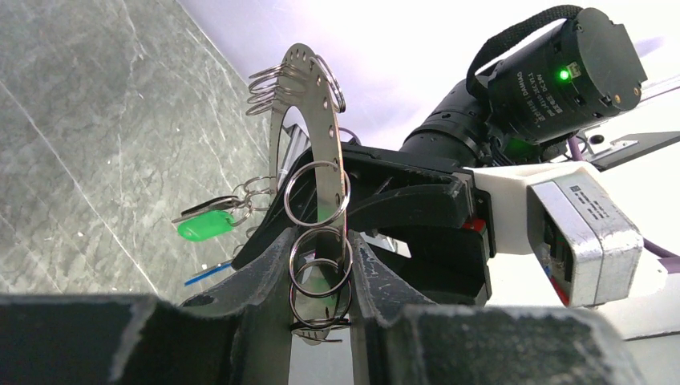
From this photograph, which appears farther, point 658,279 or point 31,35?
point 31,35

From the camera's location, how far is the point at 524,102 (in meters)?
0.190

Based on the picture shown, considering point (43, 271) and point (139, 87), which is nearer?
point (43, 271)

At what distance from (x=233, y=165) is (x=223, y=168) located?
30mm

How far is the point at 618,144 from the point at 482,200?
2.665ft

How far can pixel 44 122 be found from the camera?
37.4cm

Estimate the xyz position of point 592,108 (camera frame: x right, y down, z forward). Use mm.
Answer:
(127, -43, 171)

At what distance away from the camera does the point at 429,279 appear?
0.200 meters

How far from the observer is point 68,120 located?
397mm

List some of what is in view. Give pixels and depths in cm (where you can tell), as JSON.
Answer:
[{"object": "keyring", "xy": [309, 120]}, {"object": "green key", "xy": [208, 225]}, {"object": "blue key", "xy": [210, 275], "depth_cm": 49.1}]

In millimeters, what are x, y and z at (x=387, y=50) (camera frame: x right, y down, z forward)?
(104, -309, 739)

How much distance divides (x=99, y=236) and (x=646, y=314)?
2.604 metres

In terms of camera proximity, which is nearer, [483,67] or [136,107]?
[483,67]

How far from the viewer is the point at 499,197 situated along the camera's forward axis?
0.165 meters

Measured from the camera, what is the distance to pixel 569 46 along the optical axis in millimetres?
165

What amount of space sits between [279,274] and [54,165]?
0.401m

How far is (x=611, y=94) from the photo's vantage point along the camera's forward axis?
0.166 metres

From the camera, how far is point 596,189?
0.463 feet
